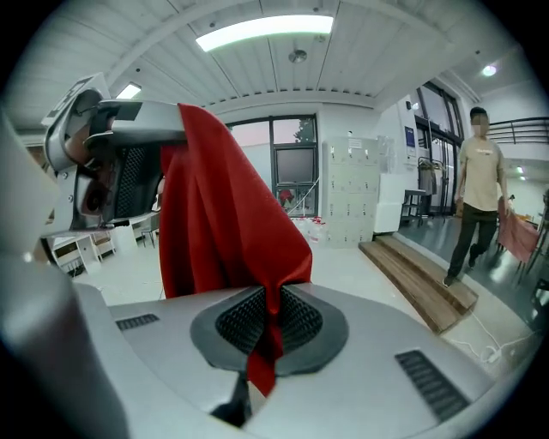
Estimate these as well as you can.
How far does the camera sit from the surface at (274, 142)?
[A] 10.48 m [B] 5.04 m [C] 2.42 m
=> [C] 2.42 m
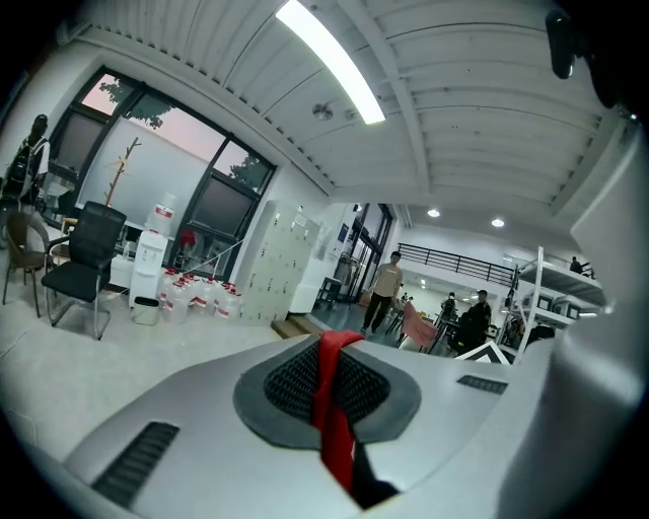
How far does the camera sit from the surface at (245, 170)?
[A] 2.09 m [B] 0.99 m
=> [A] 2.09 m
